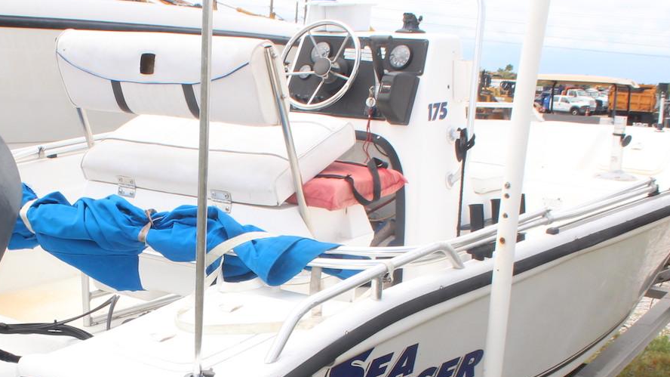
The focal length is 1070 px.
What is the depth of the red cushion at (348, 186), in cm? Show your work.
Edge pixels: (302, 185), (404, 185)
Real size ≈ 32.0 cm
Size in the image = 404 − 302 = 102 px
Distance = focal length × real size / size in the image = 1070 × 32.0 / 102 = 335.7 cm
